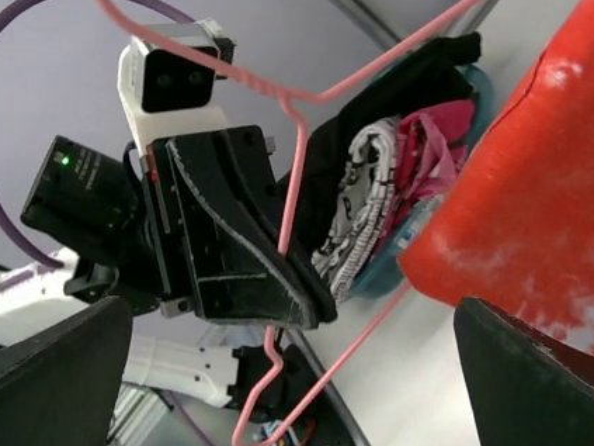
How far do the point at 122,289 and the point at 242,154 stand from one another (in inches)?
6.50

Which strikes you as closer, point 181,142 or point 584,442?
point 584,442

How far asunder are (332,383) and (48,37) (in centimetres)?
59.5

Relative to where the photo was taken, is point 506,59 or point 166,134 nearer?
point 166,134

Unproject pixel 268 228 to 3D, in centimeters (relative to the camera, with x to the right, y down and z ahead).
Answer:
(-1.3, 0.3, 26.8)

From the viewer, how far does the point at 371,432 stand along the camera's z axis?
2.210ft

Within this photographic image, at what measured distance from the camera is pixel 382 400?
2.238 ft

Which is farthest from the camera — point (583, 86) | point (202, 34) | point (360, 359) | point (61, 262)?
point (360, 359)

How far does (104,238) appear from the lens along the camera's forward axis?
0.352 meters

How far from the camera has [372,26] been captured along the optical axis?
823mm

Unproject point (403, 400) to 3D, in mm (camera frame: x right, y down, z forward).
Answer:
(129, 214, 660)

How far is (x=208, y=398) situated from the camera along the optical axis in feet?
2.174

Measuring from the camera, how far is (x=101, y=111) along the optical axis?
783 millimetres

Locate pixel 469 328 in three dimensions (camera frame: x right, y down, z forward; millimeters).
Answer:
(43, 26, 136)

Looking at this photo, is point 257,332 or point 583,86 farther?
point 257,332

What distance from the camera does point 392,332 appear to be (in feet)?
2.356

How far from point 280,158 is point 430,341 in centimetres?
38.5

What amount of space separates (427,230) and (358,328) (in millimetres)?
492

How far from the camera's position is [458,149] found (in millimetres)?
613

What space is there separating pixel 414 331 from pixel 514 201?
44.2 cm

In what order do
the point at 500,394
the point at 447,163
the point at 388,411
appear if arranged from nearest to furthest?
1. the point at 500,394
2. the point at 447,163
3. the point at 388,411

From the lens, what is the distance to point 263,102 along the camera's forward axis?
2.746 ft

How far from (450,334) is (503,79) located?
1.213 feet
